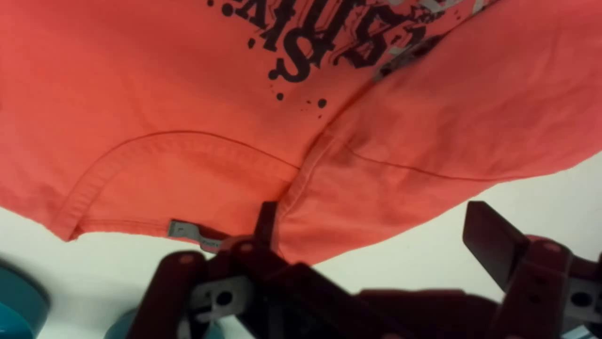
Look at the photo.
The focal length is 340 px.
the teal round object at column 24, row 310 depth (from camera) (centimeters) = 25
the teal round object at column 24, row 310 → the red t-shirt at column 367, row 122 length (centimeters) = 28
